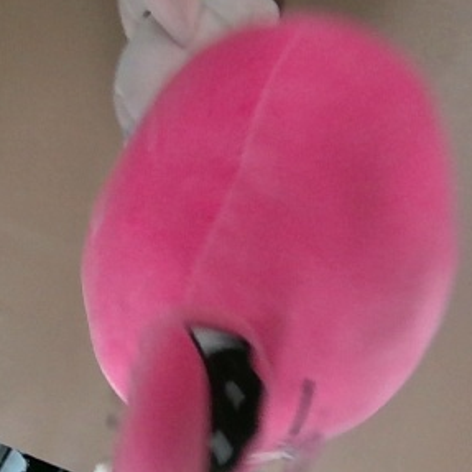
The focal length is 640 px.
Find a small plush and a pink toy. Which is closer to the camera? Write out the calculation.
Small plush: at (178, 4), depth ≈ 44.9 cm
Pink toy: at (277, 211), depth ≈ 23.1 cm
Depths: 23.1 < 44.9
Closer: pink toy
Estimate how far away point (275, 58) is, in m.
0.254
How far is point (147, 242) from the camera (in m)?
0.237
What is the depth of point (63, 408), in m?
1.184
